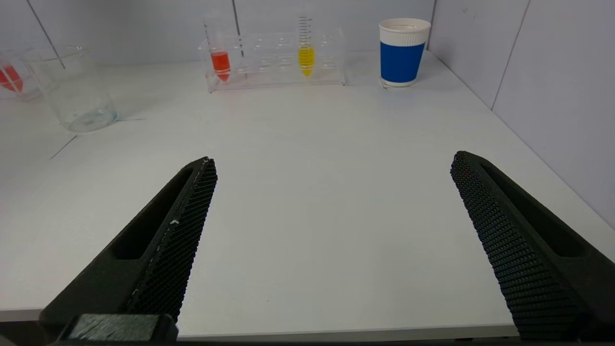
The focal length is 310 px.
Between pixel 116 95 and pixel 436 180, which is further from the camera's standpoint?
pixel 116 95

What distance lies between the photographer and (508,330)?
212mm

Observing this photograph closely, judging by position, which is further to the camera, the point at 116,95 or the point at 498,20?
the point at 116,95

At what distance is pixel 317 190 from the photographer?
0.330 m

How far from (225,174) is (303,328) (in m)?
0.201

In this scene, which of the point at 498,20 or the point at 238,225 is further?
the point at 498,20

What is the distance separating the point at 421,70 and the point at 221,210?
1.490ft

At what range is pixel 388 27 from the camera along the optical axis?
50.2cm

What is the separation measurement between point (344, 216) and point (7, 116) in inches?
22.91

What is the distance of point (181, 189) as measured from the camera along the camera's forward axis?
0.105 meters

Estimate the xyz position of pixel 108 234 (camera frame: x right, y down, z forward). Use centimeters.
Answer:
(-19.1, 5.4, 29.5)

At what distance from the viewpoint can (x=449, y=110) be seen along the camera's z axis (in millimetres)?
451

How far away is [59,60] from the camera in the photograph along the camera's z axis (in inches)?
15.34

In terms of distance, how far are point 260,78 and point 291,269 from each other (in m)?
0.384

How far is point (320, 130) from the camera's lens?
42.3 cm

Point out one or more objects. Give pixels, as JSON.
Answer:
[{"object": "beaker", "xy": [72, 89]}]

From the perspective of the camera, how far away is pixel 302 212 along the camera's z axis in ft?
1.001

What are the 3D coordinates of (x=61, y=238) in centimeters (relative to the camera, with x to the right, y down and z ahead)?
(-23.5, 5.8, 29.3)
